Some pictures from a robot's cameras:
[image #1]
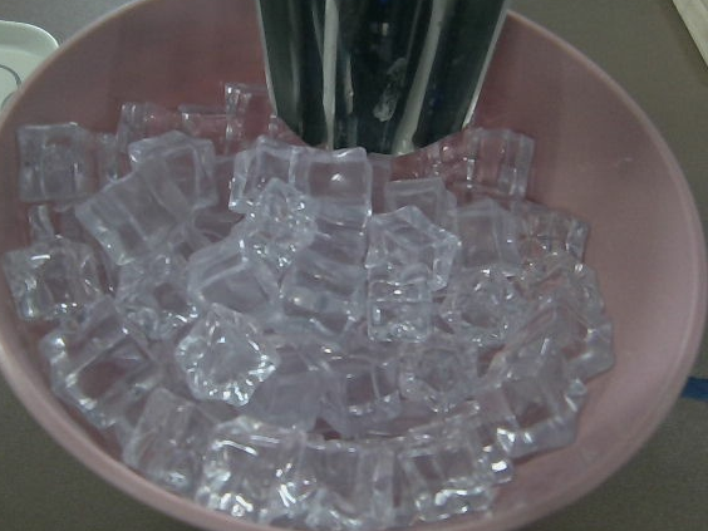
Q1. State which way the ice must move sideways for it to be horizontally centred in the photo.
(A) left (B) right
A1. B

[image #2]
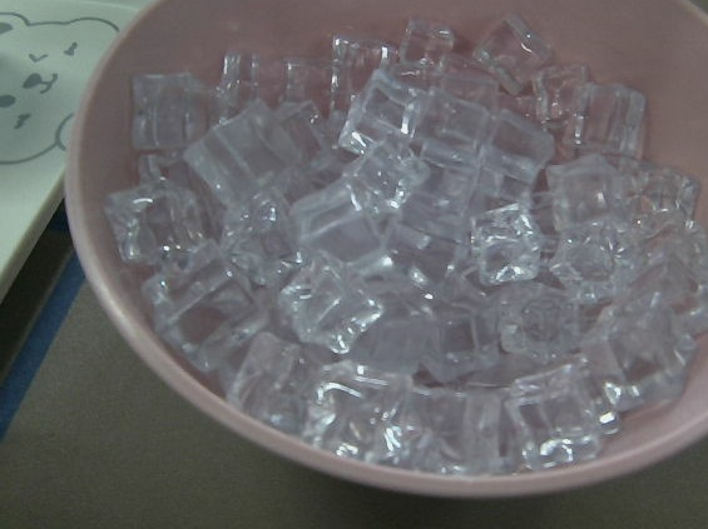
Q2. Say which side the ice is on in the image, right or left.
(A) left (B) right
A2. B

